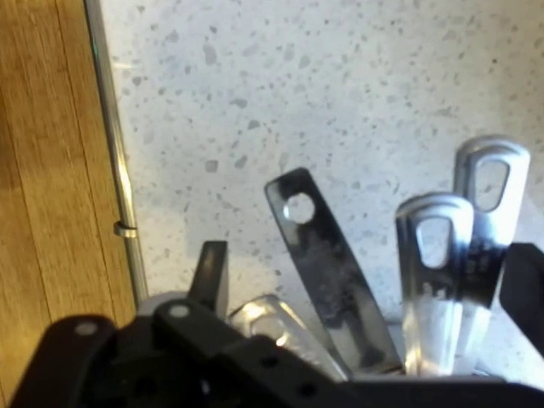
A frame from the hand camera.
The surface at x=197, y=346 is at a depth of 101 mm.
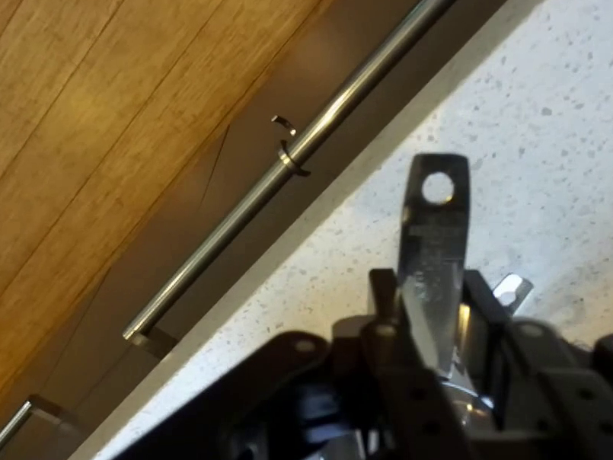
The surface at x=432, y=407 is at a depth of 92 mm.
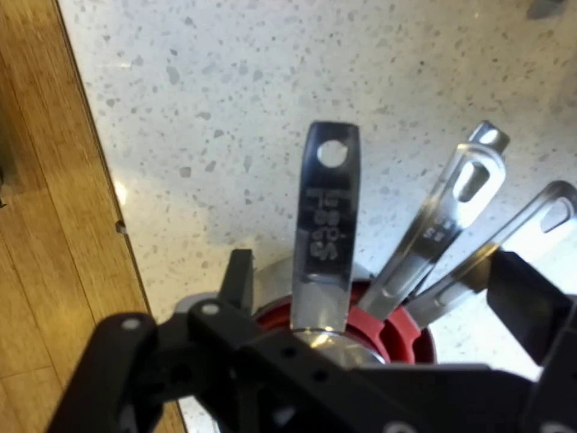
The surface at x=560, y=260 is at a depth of 219 mm.
